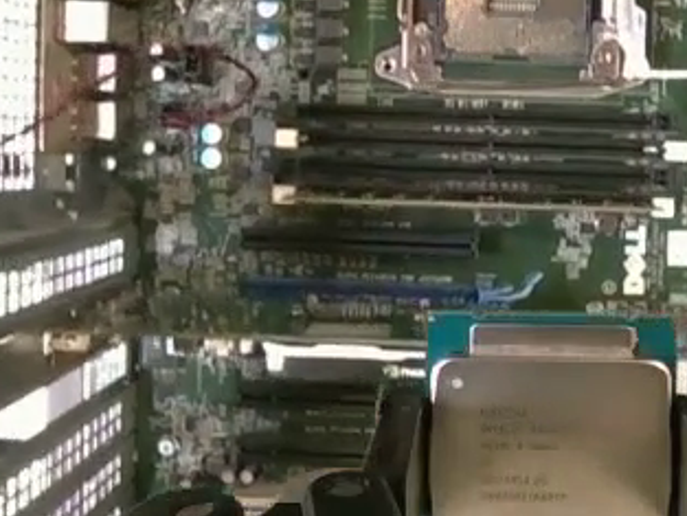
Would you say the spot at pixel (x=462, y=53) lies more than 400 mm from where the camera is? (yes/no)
No.
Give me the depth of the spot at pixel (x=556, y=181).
322 mm.
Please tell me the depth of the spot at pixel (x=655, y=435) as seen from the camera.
151 mm.
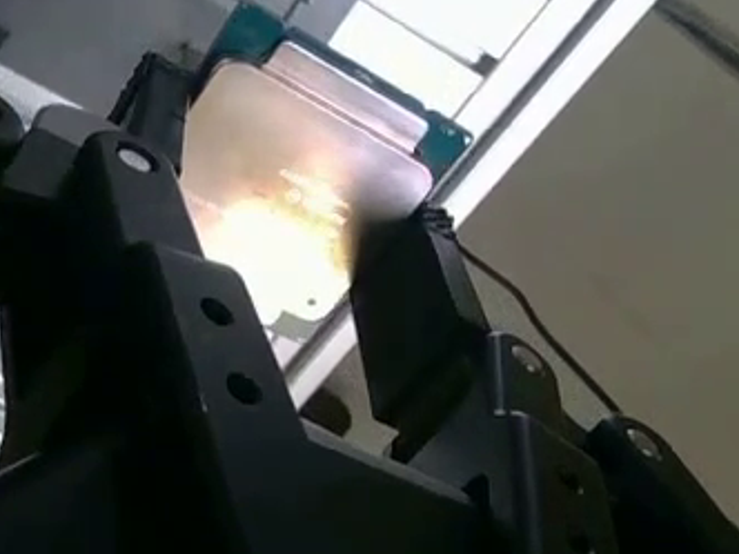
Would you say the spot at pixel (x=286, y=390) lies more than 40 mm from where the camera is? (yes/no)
Yes.
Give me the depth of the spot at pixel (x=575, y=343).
1577 mm.
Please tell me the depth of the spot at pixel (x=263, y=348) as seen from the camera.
84 mm.
